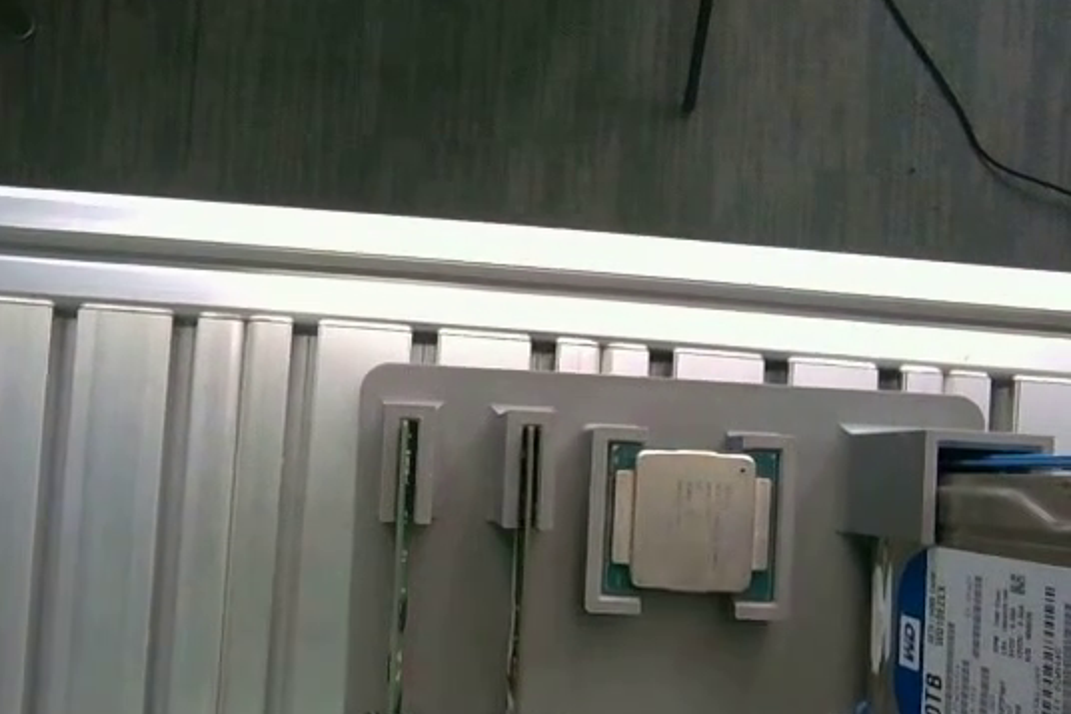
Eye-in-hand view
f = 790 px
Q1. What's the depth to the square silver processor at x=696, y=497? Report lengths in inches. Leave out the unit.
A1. 9.5

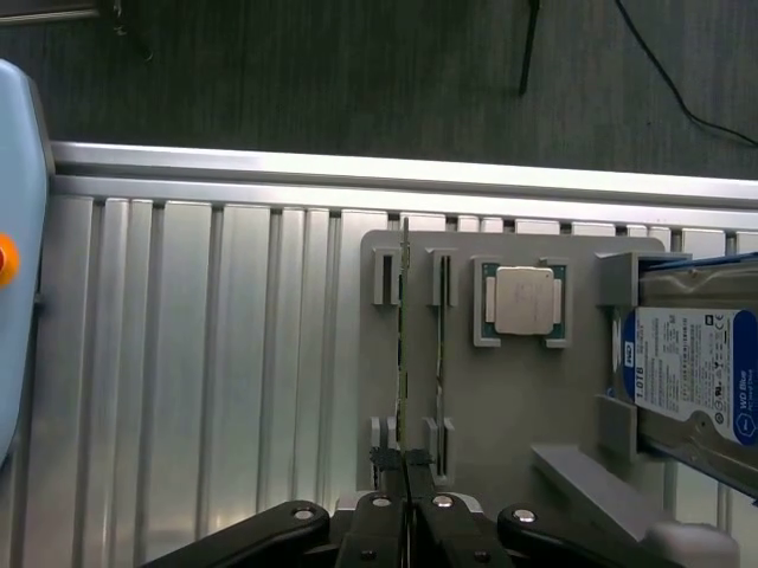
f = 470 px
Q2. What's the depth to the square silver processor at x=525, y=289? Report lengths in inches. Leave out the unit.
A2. 11.8

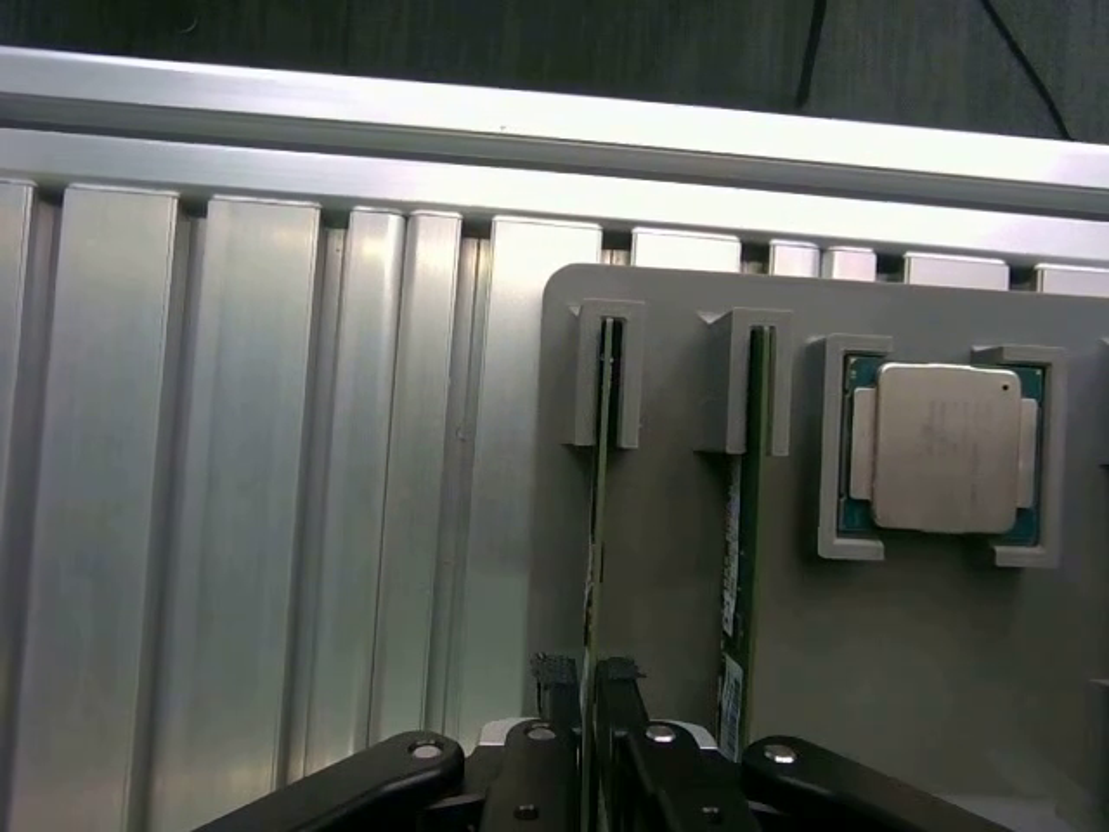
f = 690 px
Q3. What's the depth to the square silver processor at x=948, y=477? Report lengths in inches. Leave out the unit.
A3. 6.8

